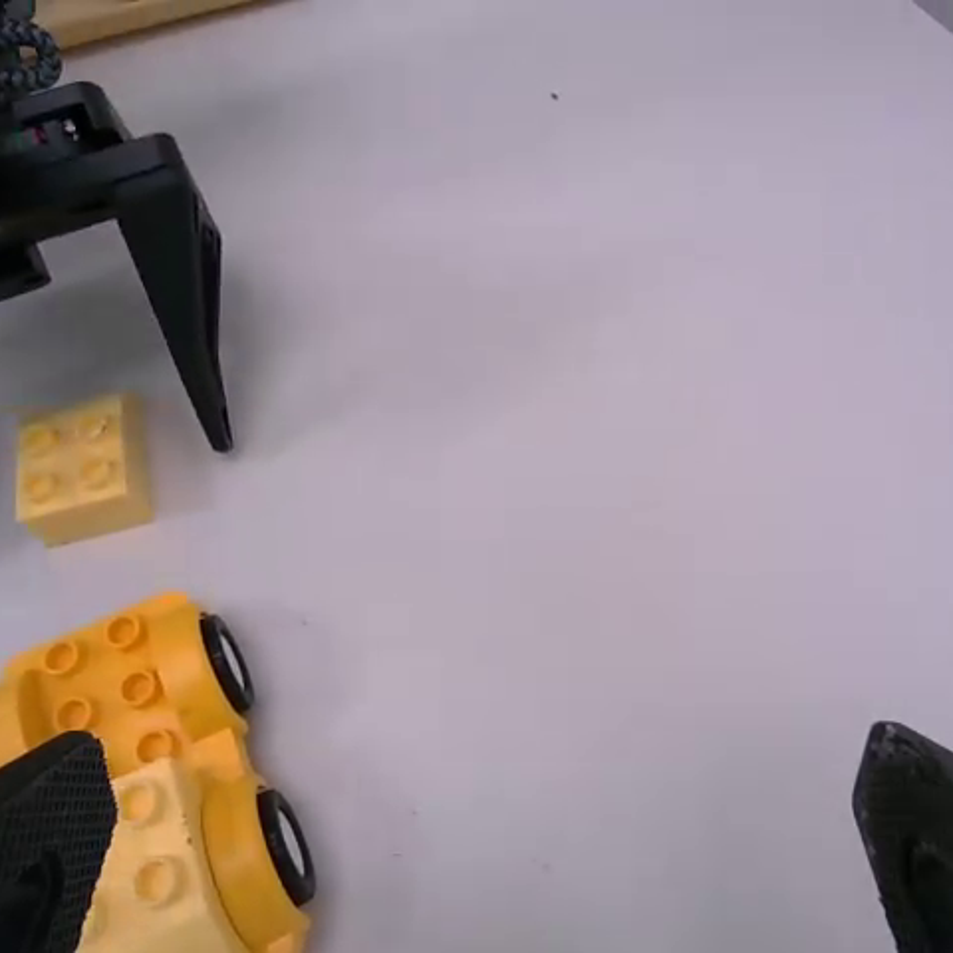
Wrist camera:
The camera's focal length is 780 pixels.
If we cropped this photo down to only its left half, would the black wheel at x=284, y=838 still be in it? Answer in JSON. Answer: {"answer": "yes"}
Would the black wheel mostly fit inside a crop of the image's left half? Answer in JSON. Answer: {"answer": "yes"}
